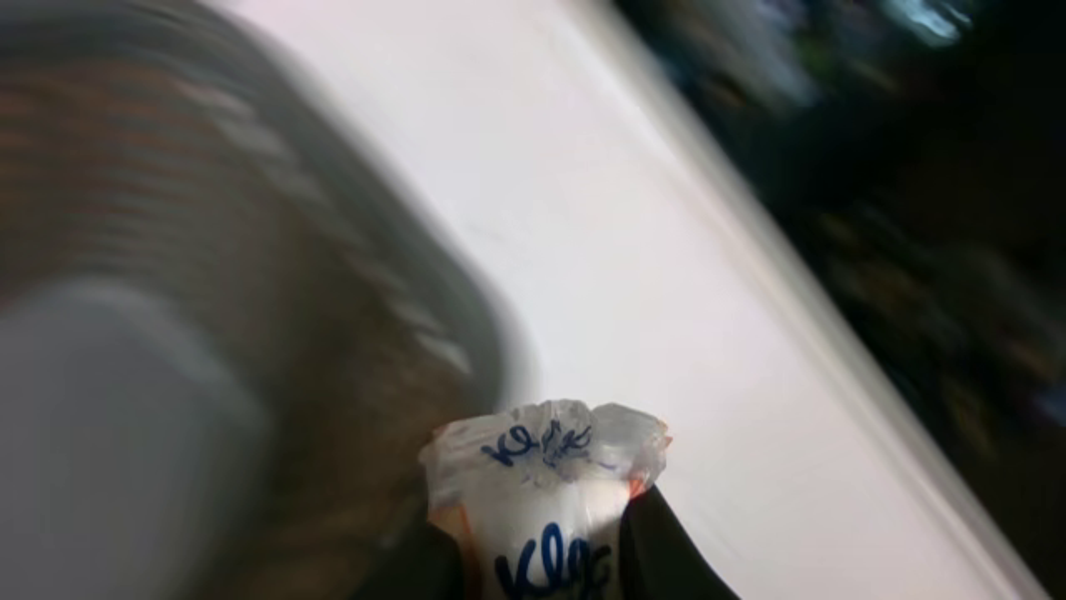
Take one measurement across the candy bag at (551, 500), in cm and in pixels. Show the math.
Real size ~ 2.8 cm
Edges: (430, 500), (628, 500)
Apparent size = 628 - 430 = 198 px
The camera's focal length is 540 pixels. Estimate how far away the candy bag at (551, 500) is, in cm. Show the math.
Depth = focal length * real size / apparent size = 540 * 2.8 / 198 = 7.6 cm
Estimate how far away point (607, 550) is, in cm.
7.2
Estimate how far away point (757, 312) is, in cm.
41.6
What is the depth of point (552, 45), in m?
0.424
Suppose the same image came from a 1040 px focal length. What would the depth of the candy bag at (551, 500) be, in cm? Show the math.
Depth = focal length * real size / apparent size = 1040 * 2.8 / 198 = 14.7 cm
